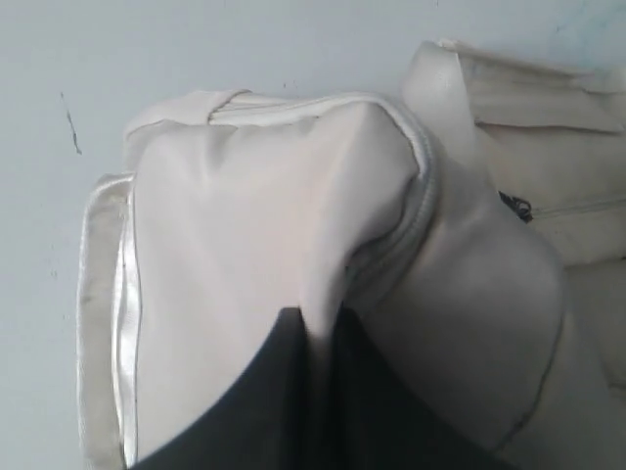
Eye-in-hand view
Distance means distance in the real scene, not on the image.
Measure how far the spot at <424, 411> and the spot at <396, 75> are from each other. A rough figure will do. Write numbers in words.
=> Thirty-two centimetres
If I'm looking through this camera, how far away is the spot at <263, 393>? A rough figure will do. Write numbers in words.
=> Eight centimetres
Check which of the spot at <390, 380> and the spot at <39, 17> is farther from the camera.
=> The spot at <39, 17>
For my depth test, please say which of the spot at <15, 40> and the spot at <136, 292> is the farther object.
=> The spot at <15, 40>
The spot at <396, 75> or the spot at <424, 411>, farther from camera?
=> The spot at <396, 75>
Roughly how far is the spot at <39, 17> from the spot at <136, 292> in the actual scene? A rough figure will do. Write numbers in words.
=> Twenty-one centimetres
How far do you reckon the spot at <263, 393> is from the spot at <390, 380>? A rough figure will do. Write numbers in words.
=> Two centimetres
